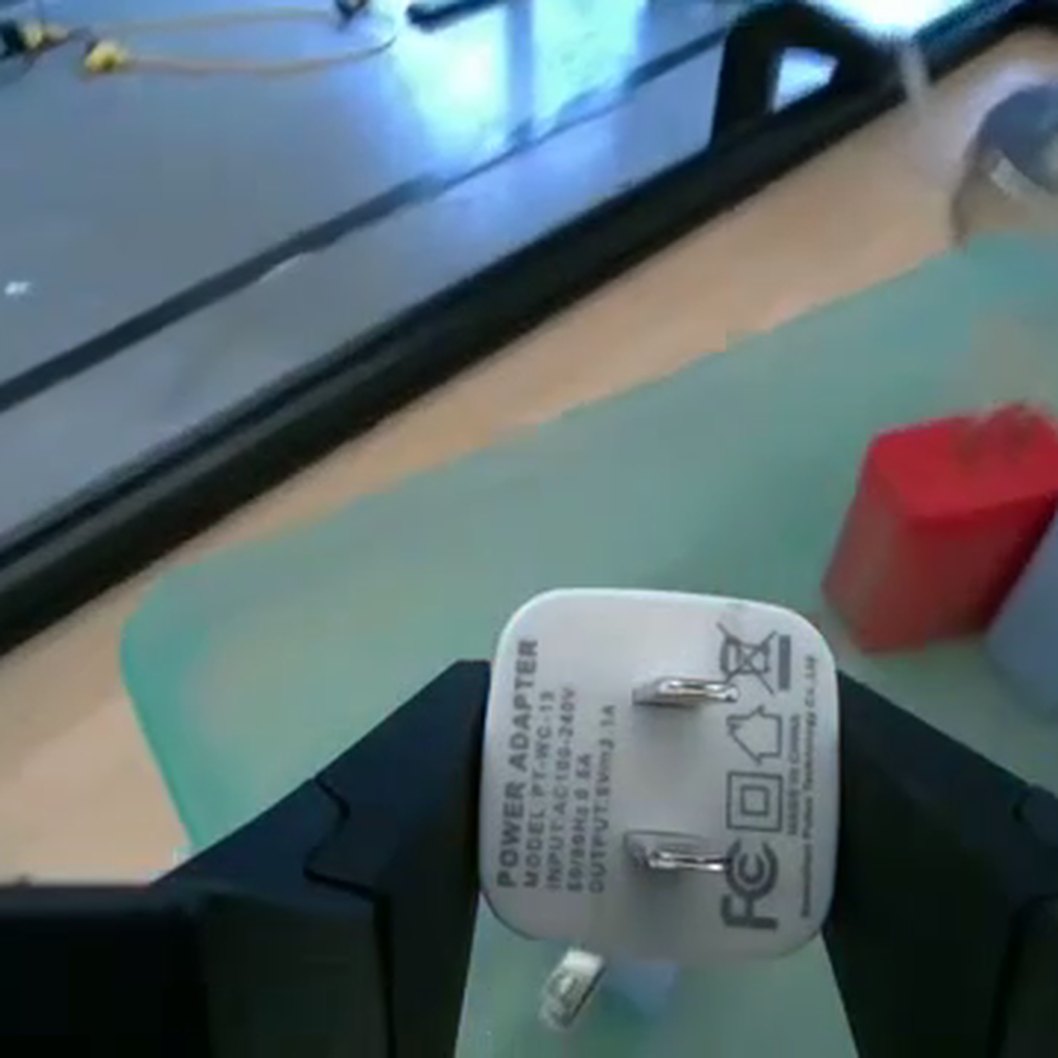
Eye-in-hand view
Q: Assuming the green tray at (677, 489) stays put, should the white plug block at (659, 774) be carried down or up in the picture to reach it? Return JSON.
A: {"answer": "up"}
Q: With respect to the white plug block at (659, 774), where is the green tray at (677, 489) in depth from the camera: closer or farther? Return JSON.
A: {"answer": "farther"}
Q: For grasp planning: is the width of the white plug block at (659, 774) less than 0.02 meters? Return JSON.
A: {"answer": false}
